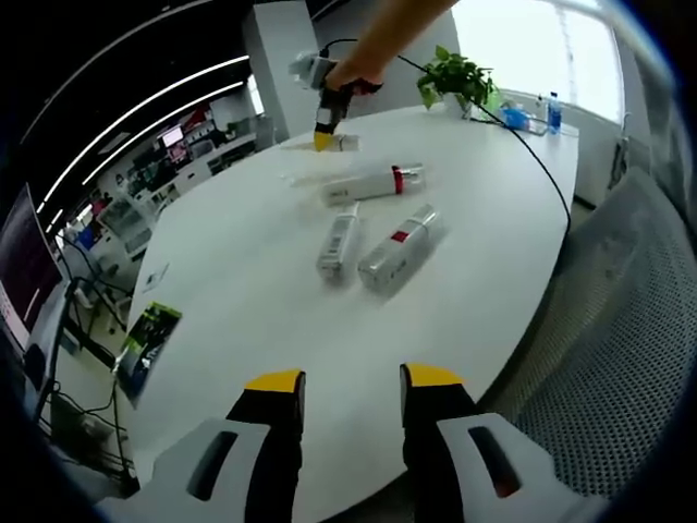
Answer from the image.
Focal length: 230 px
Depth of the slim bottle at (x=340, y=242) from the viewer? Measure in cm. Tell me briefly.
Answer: Around 23.6cm.
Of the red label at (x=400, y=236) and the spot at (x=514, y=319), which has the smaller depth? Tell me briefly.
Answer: The spot at (x=514, y=319) is nearer.
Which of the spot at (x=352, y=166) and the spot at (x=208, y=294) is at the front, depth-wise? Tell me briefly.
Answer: The nearer one is the spot at (x=208, y=294).
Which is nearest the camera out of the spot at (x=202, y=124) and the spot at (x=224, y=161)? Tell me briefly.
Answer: Going with the spot at (x=224, y=161).
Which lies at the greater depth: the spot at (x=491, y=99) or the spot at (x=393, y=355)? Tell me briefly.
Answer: The spot at (x=491, y=99), it's more distant.
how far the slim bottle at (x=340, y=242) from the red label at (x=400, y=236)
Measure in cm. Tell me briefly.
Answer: The distance is about 6.1cm.
